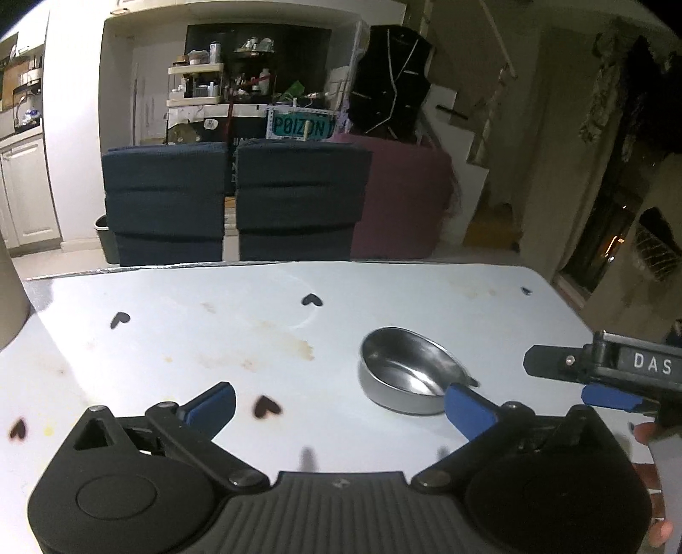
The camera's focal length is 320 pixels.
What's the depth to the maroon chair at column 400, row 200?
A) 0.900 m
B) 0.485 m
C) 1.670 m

C

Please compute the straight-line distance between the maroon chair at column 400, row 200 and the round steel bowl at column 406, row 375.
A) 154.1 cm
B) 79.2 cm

A

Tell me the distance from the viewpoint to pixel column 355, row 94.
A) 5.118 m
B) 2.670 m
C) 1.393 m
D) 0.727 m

C

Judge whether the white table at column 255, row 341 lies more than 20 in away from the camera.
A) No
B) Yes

A

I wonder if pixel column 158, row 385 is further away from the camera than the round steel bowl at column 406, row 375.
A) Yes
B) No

B

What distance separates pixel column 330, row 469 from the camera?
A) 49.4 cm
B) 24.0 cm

B

